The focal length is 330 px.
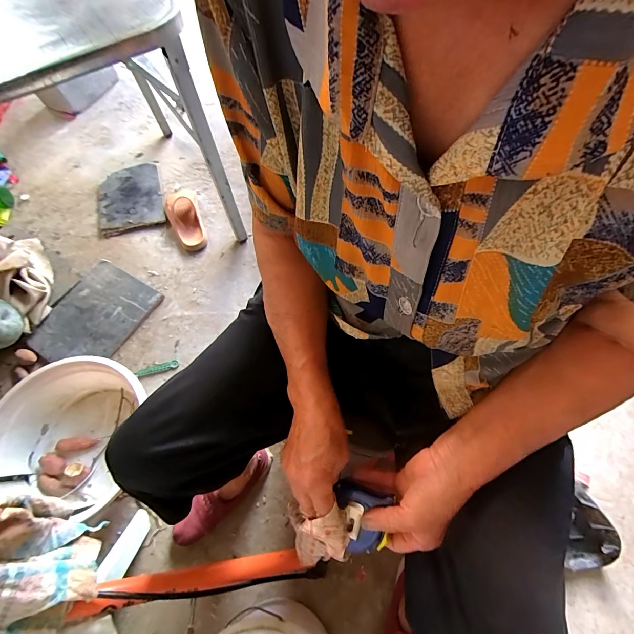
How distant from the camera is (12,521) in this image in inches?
13.89

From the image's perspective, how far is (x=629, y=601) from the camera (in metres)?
0.59

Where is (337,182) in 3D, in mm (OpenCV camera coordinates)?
(15, -97, 242)

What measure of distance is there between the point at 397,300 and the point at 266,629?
19.15 inches

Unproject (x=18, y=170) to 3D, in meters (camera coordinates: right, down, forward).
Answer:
(-1.074, -0.522, 1.188)

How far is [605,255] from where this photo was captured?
0.638ft

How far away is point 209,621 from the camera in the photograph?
0.57 m

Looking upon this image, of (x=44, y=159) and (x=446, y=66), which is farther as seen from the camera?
(x=44, y=159)

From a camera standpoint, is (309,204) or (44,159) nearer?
(309,204)

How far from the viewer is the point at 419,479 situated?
1.048 ft

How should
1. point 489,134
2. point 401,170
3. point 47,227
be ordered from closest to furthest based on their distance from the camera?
point 489,134, point 401,170, point 47,227

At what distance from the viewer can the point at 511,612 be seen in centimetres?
25.6

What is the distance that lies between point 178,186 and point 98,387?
2.288 ft

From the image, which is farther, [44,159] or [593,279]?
[44,159]

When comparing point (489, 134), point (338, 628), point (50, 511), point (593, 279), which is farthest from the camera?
point (338, 628)

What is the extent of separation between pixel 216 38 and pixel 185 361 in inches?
28.72

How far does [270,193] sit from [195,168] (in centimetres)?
102.8

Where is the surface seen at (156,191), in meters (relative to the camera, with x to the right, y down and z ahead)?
(-0.529, -0.410, 1.094)

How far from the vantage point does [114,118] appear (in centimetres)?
133.3

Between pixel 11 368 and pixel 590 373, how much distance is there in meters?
1.15

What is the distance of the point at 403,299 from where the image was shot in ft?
0.85

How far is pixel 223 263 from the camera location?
38.45 inches

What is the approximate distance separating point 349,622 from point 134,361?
0.74 m
